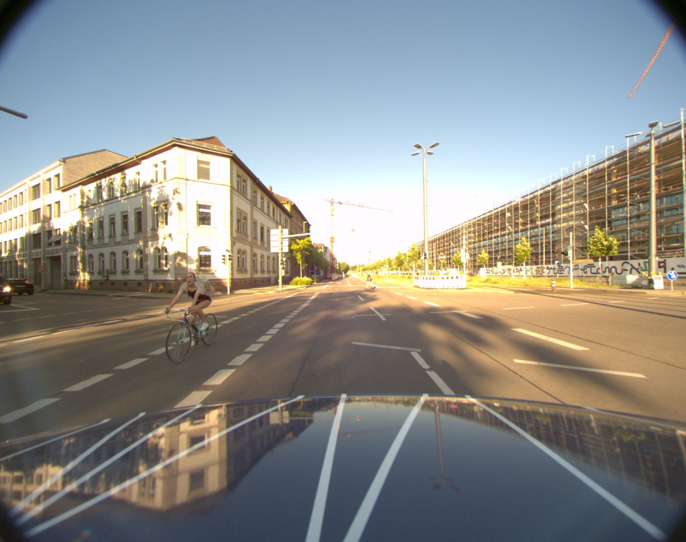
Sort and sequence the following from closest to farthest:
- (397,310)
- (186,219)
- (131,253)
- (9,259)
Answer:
(397,310), (186,219), (131,253), (9,259)

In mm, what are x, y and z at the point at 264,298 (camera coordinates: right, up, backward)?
(-5490, -1693, -16644)

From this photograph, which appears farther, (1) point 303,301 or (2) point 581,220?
(2) point 581,220

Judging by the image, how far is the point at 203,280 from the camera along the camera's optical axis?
2083 cm

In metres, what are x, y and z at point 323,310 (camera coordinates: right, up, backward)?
(-0.91, -1.61, -10.73)

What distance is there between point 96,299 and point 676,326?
29.1 m

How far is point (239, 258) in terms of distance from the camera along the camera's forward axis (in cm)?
2362

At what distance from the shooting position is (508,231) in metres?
64.9

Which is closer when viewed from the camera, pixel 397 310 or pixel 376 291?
pixel 397 310

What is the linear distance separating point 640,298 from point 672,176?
125 ft

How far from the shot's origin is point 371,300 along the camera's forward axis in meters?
14.1

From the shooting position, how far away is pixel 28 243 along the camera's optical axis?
36.3m

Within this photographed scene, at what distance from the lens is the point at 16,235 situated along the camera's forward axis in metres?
38.5

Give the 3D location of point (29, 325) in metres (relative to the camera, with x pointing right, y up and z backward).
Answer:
(-10.46, -1.71, -8.01)

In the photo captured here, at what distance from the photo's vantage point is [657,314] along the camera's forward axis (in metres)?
8.03

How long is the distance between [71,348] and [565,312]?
14540 millimetres

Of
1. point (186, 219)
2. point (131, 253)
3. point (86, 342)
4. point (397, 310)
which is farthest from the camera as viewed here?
point (131, 253)

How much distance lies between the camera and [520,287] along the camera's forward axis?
2165cm

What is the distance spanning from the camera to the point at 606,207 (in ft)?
132

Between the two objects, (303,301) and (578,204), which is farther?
(578,204)

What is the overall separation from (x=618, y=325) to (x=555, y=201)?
60097 mm

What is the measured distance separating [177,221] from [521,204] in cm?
7137

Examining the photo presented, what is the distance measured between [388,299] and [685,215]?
155 feet
